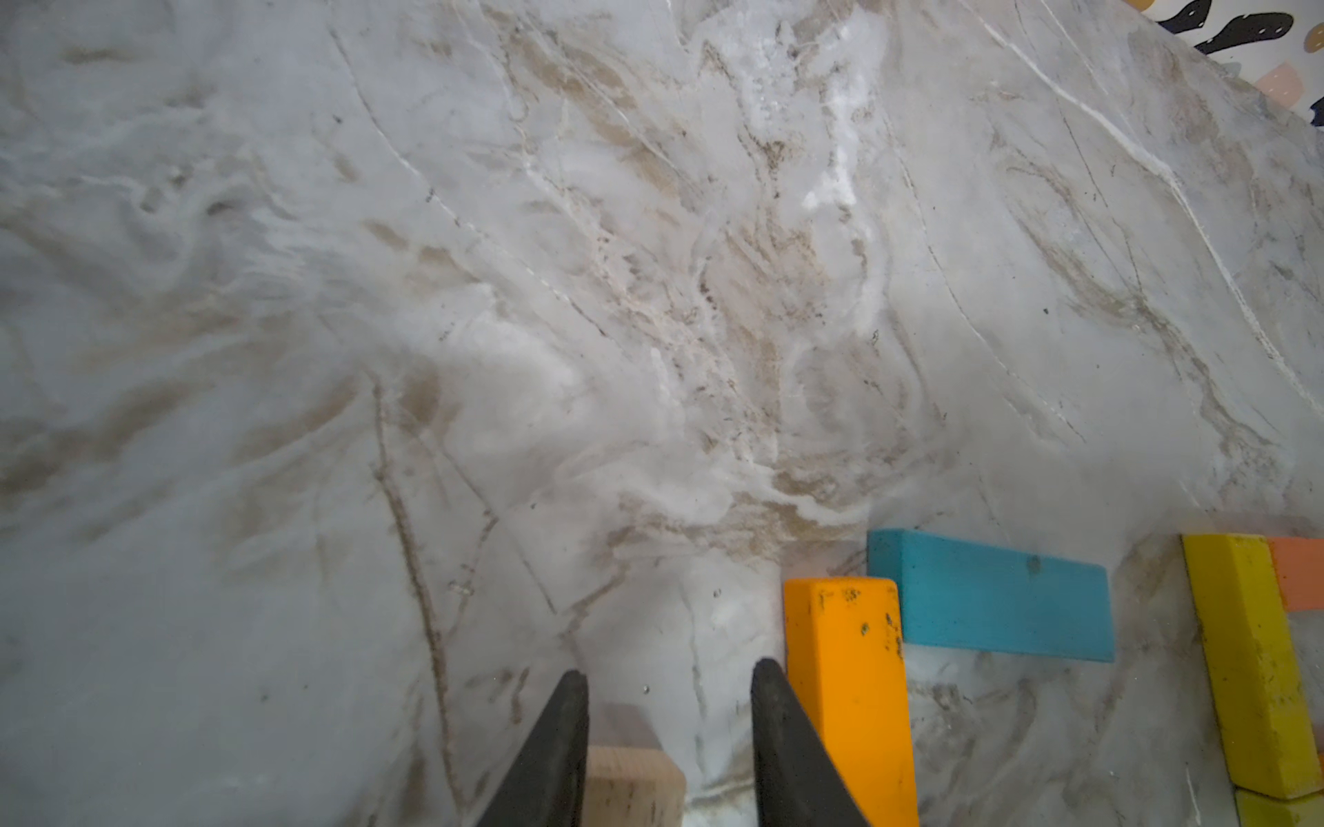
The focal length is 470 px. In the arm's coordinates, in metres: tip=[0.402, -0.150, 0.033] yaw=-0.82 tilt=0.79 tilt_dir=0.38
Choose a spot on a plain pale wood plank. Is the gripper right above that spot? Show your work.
Plain pale wood plank: at (629, 788)
Going straight down, the gripper lands at: (624, 669)
Gap right in the picture ≈ -0.001 m
Gap up in the picture ≈ -0.021 m
Picture right, in the arm's axes = (cos(yaw), sin(yaw)) = (cos(-0.82), sin(-0.82)) = (0.682, -0.731)
Picture up, in the arm's axes = (-sin(yaw), cos(yaw)) = (0.731, 0.682)
Move = gap right * picture right + gap up * picture up = -0.001 * (0.682, -0.731) + (-0.021) * (0.731, 0.682) = (-0.016, -0.014) m
Target = tip + move = (0.402, -0.150) + (-0.016, -0.014) = (0.386, -0.164) m
Length of the move = sqrt((-0.016)^2 + (-0.014)^2) = 0.021 m
Lined up (within 0.02 m)? 0.021 >= 0.02, so no
